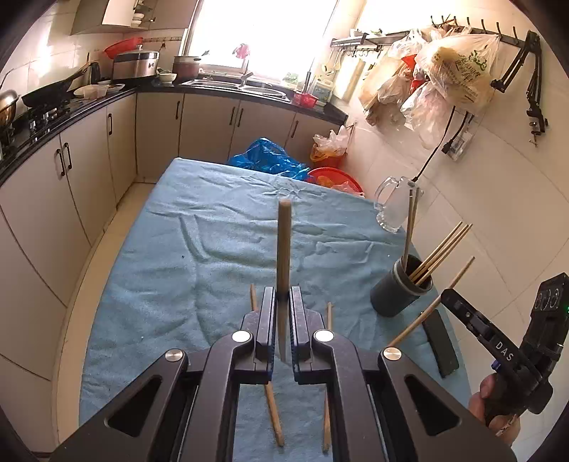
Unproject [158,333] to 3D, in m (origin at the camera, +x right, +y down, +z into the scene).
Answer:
(-0.157, 0.123, 0.226)

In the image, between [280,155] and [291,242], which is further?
[280,155]

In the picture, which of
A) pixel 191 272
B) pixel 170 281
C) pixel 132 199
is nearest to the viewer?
pixel 170 281

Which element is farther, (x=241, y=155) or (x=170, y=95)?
(x=170, y=95)

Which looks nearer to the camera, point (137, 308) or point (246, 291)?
point (137, 308)

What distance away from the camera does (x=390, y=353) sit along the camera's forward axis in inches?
2.42

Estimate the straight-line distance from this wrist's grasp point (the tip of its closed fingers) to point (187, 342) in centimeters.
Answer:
18.6

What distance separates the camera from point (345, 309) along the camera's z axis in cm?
34.9

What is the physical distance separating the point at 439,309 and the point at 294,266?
0.384 metres

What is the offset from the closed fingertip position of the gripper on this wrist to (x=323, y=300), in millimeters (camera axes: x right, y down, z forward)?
(68, 71, 217)

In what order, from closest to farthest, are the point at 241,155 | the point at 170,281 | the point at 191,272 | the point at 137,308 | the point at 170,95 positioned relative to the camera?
the point at 137,308
the point at 170,281
the point at 191,272
the point at 241,155
the point at 170,95

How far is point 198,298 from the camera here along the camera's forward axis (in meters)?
0.283

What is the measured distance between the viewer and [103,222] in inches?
39.11

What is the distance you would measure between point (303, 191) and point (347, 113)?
3.463ft

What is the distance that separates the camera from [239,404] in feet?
0.651

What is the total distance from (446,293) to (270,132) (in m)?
1.398

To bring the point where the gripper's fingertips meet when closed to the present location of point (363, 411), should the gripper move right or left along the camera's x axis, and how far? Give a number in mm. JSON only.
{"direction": "right", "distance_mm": 21}

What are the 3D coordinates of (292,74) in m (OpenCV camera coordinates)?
(0.082, -1.366, 1.471)

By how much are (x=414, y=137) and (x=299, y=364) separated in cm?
96.2

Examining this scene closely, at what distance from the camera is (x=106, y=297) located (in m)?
0.223

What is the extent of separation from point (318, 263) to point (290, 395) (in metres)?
0.243

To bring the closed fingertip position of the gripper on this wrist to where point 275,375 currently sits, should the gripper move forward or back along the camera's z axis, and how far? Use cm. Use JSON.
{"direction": "forward", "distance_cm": 10.9}

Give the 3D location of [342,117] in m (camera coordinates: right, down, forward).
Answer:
(0.413, -0.823, 1.309)

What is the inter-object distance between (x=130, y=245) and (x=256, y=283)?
22.0 centimetres

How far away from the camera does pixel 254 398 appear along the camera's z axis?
209 mm

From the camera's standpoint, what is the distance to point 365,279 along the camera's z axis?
1.357 feet

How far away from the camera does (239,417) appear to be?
18.6cm
